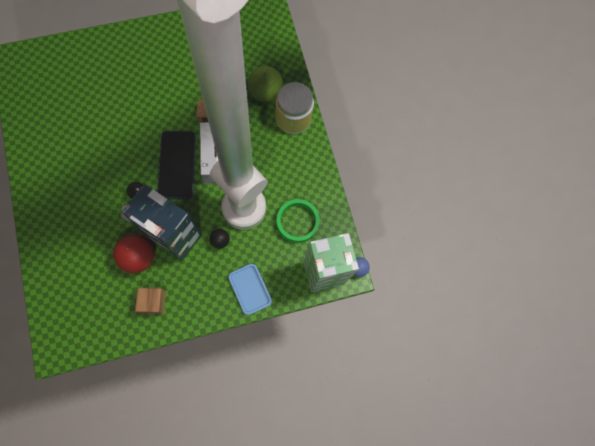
Query: If you measured straight from the cube @ [150, 300] to the box @ [162, 221] with a ruler, what would you get?
Result: 18.9 centimetres
Query: What's the straight distance from the tray @ [250, 289] over to the phone @ [177, 164]?
Result: 32.2 centimetres
Query: If you measured straight from the point at [504, 408] to the point at [460, 412] with a ruler, what would you get?
Result: 14.6 centimetres
Query: Depth order question: does the phone @ [177, 164] come after the box @ [162, 221] going away from the camera? (yes/no)
Result: yes
Query: How far does the cube @ [150, 300] lie from the point of view of this shot?
Result: 100.4 centimetres
Query: the point at [254, 215] or the point at [504, 408] nearer to camera
Result: the point at [254, 215]
Query: For the log: distance between the point at [590, 282] and the point at [216, 117]?
Result: 160.4 centimetres
Query: Could you work out the distance between the point at [216, 236] and the point at [125, 267]?
Result: 18.8 centimetres
